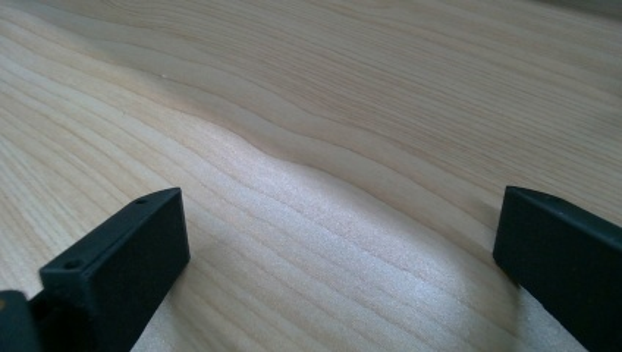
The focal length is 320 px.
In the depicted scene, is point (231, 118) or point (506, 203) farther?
point (231, 118)

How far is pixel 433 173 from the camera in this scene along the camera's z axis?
0.128 metres

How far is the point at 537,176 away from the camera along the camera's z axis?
0.420 ft

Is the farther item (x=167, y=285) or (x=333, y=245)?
(x=333, y=245)

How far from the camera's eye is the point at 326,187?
0.123 meters

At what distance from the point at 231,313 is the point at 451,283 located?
0.070m

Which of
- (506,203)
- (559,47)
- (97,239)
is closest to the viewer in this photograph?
(97,239)

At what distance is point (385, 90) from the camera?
0.157 metres

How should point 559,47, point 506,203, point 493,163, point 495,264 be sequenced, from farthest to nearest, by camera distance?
point 559,47 > point 493,163 > point 495,264 > point 506,203

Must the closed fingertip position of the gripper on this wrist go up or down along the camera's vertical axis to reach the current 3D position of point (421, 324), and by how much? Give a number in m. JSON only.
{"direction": "down", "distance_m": 0.038}

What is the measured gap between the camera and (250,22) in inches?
7.54

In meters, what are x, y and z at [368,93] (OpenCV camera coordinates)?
(0.029, -0.040, 0.156)

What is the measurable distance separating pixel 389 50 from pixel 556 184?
0.342 ft

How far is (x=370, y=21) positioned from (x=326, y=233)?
5.75 inches

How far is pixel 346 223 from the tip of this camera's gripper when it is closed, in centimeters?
1.2

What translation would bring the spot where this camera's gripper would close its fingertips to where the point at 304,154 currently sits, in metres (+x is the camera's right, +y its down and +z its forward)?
(-0.011, -0.015, 0.020)

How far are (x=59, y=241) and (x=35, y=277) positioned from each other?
0.014 meters

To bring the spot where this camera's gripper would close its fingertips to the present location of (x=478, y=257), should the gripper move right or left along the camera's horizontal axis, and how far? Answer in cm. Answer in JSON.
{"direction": "right", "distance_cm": 4.8}

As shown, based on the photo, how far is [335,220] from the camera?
0.115 meters

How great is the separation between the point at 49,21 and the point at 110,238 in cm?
20.4

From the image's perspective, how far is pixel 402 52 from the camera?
17.7cm

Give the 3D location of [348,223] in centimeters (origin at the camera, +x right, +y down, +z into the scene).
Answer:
(1.4, 1.7, 11.4)

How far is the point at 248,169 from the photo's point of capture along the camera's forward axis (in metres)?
0.127

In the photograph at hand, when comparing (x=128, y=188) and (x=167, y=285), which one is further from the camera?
(x=128, y=188)

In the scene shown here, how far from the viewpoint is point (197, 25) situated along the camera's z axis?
7.44 inches

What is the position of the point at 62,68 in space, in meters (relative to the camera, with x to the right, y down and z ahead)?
(-0.129, -0.056, 0.164)
